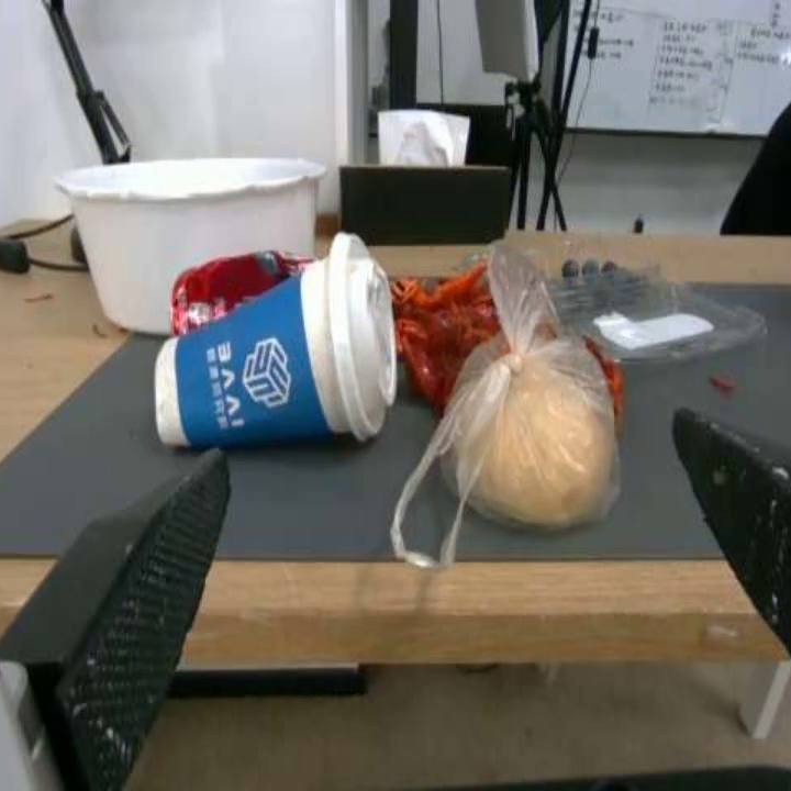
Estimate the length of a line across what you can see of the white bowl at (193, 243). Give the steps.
True span ~ 18.0 cm
Edge pixels: (86, 253), (313, 234)
Apparent span = sqrt((313 - 86)**2 + (253 - 234)**2) = 228 px
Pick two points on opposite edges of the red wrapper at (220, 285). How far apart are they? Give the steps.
True span ~ 8.1 cm
Edge pixels: (171, 308), (287, 254)
Apparent span = sqrt((287 - 171)**2 + (308 - 254)**2) = 128 px
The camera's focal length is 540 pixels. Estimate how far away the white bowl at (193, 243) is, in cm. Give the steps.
Depth = focal length * true span / apparent span = 540 * 18.0 / 228 = 42.6 cm
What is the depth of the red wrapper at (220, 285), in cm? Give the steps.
Depth = focal length * true span / apparent span = 540 * 8.1 / 128 = 34.2 cm
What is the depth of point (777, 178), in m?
1.700
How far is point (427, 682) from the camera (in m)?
1.197
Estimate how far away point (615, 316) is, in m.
0.476
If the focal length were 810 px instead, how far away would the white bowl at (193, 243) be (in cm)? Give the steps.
Depth = focal length * true span / apparent span = 810 * 18.0 / 228 = 63.9 cm
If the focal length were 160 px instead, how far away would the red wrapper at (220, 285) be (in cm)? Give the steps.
Depth = focal length * true span / apparent span = 160 * 8.1 / 128 = 10.1 cm
